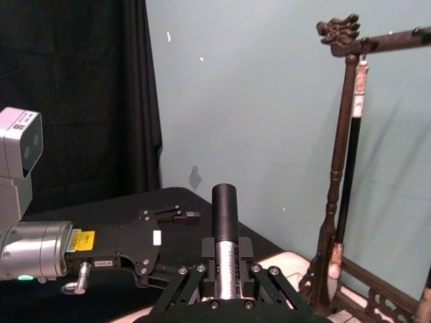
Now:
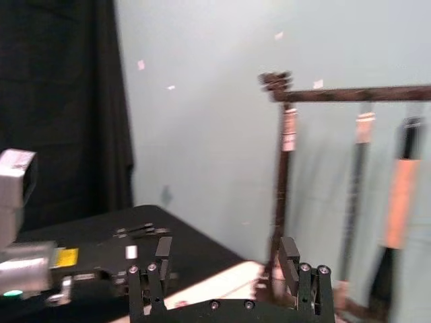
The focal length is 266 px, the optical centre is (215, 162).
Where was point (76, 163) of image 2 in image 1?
[102, 142]
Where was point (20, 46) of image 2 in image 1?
[44, 17]
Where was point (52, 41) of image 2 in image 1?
[76, 12]
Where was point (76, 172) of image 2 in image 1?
[103, 151]
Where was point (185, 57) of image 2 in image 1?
[217, 24]
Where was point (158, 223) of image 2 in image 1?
[186, 205]
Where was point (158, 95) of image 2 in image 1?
[186, 70]
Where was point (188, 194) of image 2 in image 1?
[217, 176]
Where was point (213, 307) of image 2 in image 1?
on the gripper
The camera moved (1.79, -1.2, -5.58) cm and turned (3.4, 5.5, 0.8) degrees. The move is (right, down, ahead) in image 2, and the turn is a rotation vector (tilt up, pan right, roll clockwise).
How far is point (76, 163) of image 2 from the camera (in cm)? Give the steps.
Match in image 1: (102, 142)
Lens distortion: small
Without the rotation = (102, 142) rotated by (-3.4, -5.5, -0.8) degrees = (71, 159)
Parallax in x = 71 − 76 = -5 px, too small to triangulate
Depth by eye ≈ 79.0 cm
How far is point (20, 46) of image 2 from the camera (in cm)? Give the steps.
Match in image 1: (44, 17)
Lens distortion: small
Without the rotation = (44, 17) rotated by (-3.4, -5.5, -0.8) degrees = (10, 30)
Parallax in y = 30 − 46 = -16 px
Pixels from centre = 30 − 162 = -132 px
Depth = (focal length × move down − pixels from centre × move ahead) ÷ parallax = (266 × (-1.2) − (-132) × (-5.58)) ÷ (-16) = (-319.2 − 736.56) ÷ (-16) = -1055.76 ÷ (-16) = 66.0 cm
